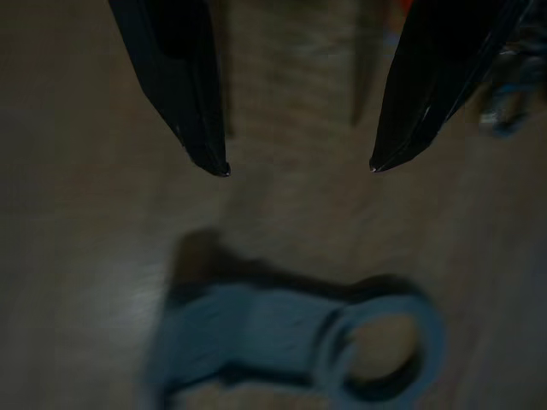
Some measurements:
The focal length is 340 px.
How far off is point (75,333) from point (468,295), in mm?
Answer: 194 mm.
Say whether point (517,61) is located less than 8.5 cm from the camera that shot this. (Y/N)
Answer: N.
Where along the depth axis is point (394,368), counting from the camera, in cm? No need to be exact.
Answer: 18 cm.
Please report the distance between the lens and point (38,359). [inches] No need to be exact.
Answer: 5 in.
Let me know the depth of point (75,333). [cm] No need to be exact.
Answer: 14 cm.
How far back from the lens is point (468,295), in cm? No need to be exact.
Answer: 18 cm.
